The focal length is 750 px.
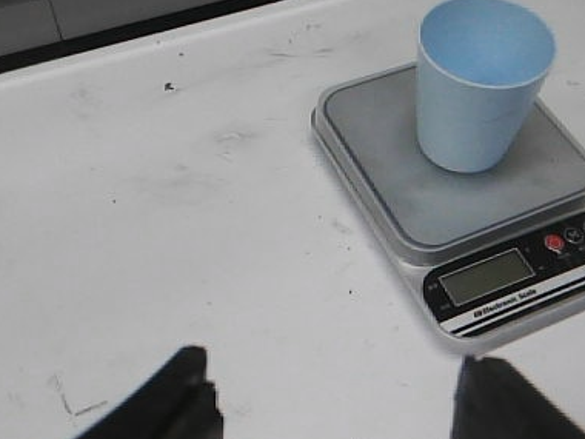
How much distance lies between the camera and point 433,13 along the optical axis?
0.42 meters

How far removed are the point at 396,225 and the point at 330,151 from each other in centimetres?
8.3

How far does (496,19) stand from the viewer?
42.9 cm

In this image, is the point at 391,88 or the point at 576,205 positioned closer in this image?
the point at 576,205

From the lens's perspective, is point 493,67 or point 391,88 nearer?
point 493,67

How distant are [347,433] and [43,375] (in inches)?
6.54

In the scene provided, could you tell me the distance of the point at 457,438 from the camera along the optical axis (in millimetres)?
119

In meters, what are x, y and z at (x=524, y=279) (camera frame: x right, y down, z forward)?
(0.133, 0.035, 0.427)

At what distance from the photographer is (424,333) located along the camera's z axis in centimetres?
42.9

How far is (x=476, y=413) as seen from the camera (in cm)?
11.0

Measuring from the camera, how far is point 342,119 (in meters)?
0.48

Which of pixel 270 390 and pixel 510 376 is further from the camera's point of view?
pixel 270 390

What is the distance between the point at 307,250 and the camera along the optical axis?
46.7 cm

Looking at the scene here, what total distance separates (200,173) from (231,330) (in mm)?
122

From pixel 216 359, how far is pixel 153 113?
201 mm

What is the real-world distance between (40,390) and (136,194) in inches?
5.46

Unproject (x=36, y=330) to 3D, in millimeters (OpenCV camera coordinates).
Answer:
(-143, 62, 436)

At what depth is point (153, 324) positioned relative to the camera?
437 millimetres

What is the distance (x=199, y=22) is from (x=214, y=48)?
3.4cm

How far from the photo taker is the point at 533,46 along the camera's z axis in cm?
41.7

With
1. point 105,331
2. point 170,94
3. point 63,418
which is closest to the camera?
point 63,418

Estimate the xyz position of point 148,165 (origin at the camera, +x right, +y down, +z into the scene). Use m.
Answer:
(-0.095, -0.036, 0.512)

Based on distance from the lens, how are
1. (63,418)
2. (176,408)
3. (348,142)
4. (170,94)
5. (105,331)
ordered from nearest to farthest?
1. (176,408)
2. (63,418)
3. (105,331)
4. (348,142)
5. (170,94)
